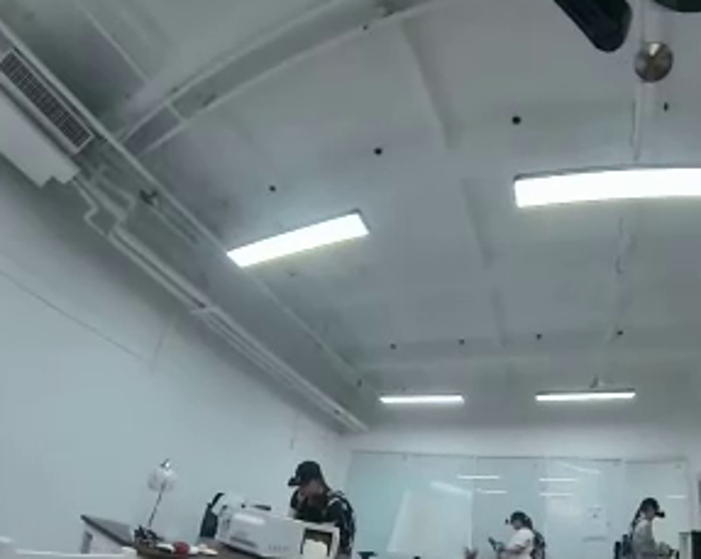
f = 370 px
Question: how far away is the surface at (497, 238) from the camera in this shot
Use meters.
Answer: From the viewpoint of this photo, the surface at (497, 238) is 3.44 meters away.

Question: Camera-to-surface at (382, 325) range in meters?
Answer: Along the camera's viewing axis, the surface at (382, 325) is 5.07 meters out.

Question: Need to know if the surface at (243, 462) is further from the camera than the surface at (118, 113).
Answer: Yep.

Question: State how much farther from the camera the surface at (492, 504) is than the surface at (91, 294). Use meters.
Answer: Subtracting the depth of the surface at (91, 294) from that of the surface at (492, 504) gives 1.22 meters.

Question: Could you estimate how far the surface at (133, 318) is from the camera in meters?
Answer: From the lens, the surface at (133, 318) is about 3.38 meters away.

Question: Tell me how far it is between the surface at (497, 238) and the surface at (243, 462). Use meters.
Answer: As the crow flies, the surface at (497, 238) to the surface at (243, 462) is 3.90 meters.

